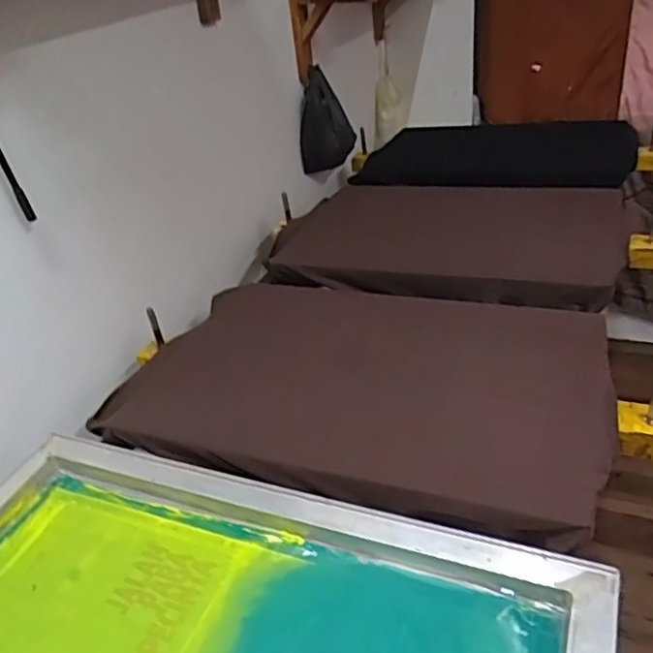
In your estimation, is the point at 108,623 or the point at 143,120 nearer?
the point at 108,623

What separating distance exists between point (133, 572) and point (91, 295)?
0.50 metres

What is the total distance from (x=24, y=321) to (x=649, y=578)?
1455 mm

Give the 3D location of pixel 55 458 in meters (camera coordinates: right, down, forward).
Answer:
(-0.332, 0.162, 0.767)

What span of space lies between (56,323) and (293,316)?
0.38 m

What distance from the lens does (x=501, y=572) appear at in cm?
56.0

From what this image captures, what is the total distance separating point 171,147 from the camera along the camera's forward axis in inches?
51.90

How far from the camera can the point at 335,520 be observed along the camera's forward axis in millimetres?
626

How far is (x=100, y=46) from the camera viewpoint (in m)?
1.14

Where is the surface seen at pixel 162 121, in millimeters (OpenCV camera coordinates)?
(-336, -419, 1279)

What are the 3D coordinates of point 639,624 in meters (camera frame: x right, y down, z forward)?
(0.684, 0.650, 1.365)

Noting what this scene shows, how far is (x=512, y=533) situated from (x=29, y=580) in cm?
50.1

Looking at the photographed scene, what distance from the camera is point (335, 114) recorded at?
151.3 cm

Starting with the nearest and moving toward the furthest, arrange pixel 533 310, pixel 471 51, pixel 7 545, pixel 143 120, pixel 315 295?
pixel 7 545, pixel 533 310, pixel 315 295, pixel 143 120, pixel 471 51

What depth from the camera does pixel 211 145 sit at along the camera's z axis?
54.41 inches

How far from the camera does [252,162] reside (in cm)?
148.6

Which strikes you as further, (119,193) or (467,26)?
(467,26)

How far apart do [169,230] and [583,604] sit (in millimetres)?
1127

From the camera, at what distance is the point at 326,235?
4.849 ft

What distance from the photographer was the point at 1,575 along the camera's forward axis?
0.65 m

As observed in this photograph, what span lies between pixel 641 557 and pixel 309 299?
1.10 m

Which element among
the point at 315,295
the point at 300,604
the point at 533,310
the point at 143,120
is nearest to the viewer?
the point at 300,604

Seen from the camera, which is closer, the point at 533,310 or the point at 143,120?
the point at 533,310
